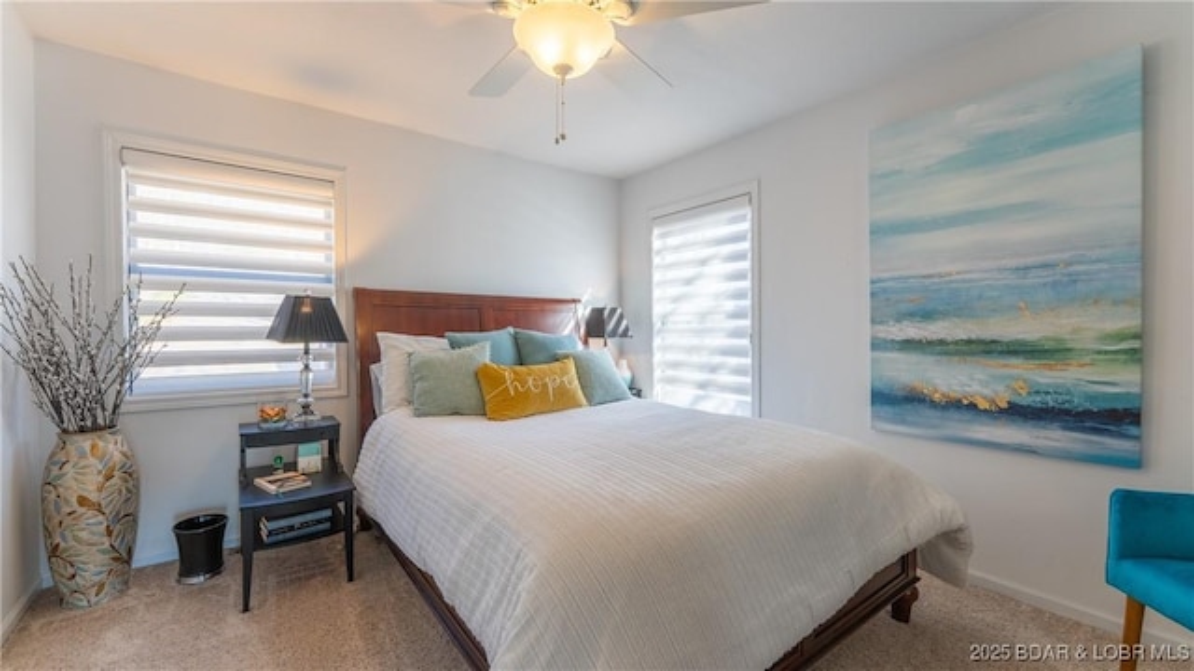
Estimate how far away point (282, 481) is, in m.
2.305
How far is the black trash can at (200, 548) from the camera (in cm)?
231.1
